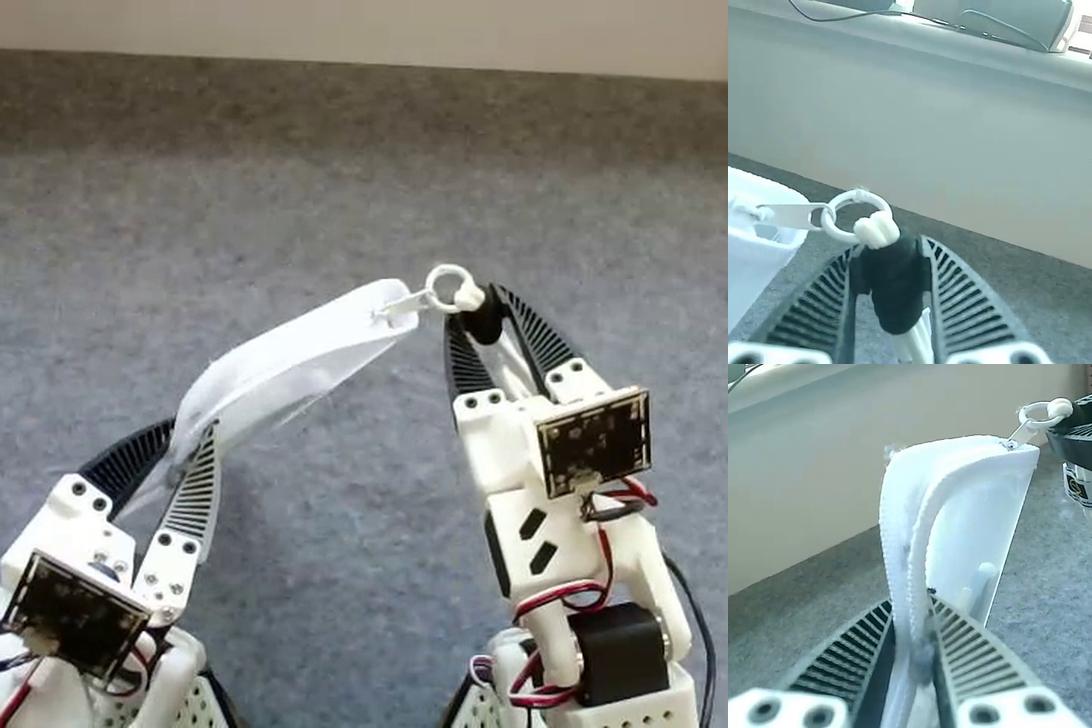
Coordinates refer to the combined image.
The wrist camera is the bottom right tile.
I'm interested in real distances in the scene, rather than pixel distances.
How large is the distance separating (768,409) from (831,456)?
128mm

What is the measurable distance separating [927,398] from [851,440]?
17.0 cm

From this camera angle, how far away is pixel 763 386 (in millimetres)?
516

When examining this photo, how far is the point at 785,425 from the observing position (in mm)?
584

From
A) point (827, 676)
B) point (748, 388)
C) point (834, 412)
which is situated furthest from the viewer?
point (834, 412)

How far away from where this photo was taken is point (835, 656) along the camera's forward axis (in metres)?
0.091

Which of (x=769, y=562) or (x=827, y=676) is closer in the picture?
(x=827, y=676)

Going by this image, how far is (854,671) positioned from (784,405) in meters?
0.579

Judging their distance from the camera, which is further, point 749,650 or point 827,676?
point 749,650

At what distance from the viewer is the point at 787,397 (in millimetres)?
561

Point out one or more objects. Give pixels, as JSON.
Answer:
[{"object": "pouch", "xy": [958, 515]}]

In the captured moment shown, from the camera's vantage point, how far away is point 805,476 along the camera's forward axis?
63.5 cm

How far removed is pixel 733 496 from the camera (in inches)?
23.68

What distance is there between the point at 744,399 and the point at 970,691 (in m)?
0.567

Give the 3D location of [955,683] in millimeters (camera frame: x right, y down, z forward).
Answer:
(11, 34, 84)

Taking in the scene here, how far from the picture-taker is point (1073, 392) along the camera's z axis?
2.706 ft

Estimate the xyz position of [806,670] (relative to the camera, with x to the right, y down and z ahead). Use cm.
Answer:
(-2.6, 3.1, 8.6)

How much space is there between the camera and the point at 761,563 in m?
0.674
